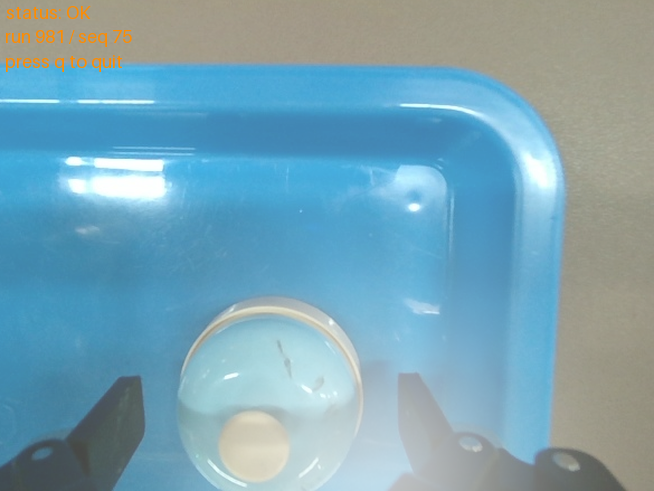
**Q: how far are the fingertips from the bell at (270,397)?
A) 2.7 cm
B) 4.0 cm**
B

